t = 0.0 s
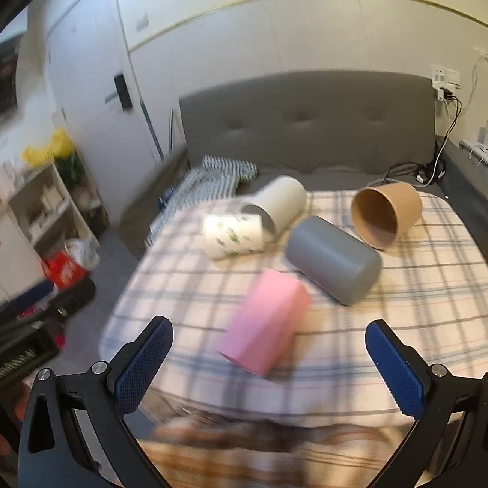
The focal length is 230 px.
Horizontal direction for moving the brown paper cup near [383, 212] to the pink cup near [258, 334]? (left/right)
left
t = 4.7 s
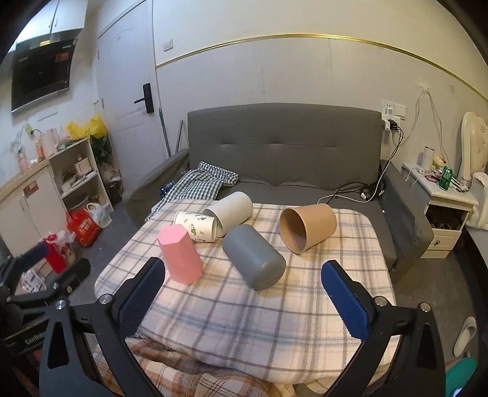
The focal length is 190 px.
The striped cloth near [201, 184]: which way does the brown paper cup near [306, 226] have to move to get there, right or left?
left
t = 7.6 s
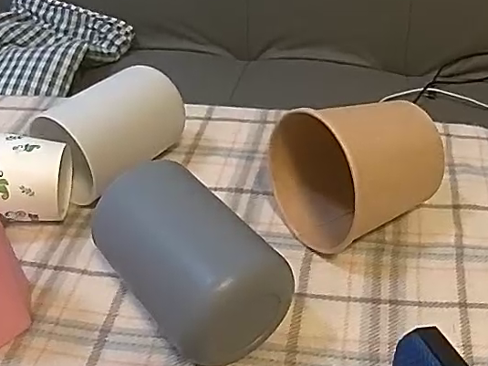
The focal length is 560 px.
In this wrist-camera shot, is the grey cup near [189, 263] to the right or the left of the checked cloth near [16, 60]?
right
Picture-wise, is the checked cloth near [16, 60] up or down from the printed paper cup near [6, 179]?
up
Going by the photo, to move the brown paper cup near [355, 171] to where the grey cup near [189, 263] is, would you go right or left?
left
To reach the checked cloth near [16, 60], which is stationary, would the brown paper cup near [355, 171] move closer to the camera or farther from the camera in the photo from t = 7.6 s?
farther
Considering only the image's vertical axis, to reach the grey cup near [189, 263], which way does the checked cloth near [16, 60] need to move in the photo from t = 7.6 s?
down
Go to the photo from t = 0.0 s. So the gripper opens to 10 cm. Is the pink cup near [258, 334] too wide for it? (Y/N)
N
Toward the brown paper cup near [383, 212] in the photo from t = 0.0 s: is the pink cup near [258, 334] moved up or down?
up
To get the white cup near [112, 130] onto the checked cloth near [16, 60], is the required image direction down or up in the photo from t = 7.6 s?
up
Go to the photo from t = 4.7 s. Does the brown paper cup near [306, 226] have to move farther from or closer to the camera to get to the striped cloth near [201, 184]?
farther
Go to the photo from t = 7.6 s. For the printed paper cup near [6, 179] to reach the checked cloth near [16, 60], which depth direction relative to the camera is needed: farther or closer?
farther
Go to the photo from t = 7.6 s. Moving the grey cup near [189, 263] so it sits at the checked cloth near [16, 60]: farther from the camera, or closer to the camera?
farther
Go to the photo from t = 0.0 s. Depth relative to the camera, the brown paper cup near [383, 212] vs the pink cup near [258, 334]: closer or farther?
farther
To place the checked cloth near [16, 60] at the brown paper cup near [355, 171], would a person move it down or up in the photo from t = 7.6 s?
down
